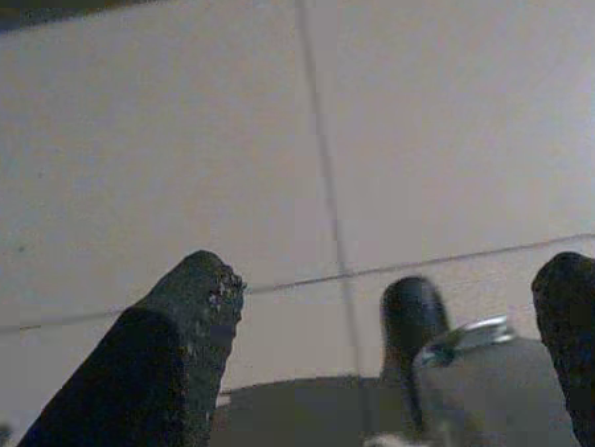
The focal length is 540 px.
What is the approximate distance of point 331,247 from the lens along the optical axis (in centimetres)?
65.0

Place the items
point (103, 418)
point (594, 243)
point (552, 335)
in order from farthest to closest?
point (594, 243), point (552, 335), point (103, 418)

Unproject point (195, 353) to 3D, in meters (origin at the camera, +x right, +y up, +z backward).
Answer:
(-0.015, -0.019, -0.079)

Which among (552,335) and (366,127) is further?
(366,127)

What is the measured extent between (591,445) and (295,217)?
588 millimetres

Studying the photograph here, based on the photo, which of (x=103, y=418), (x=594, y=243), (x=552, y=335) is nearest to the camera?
(x=103, y=418)

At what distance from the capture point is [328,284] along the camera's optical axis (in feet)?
2.099

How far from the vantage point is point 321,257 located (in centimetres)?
65.2

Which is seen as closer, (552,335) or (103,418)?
(103,418)

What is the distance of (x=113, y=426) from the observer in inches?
2.47

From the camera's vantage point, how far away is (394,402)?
0.599 m

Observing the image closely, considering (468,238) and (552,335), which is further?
(468,238)

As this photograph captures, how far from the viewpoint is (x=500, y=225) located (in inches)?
23.80

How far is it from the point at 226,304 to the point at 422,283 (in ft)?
1.753

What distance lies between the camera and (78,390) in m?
0.068

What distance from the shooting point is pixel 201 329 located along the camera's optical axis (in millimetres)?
81

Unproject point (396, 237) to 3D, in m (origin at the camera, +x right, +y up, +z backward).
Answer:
(0.117, -0.018, -0.632)

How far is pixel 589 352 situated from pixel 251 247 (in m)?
0.603

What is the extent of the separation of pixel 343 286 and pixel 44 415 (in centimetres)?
57.7

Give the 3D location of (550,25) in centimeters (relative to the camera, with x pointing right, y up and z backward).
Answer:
(29.2, 22.8, -60.3)

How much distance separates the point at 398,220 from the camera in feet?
2.070

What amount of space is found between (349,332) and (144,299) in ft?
1.832

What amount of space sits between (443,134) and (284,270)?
0.251 metres
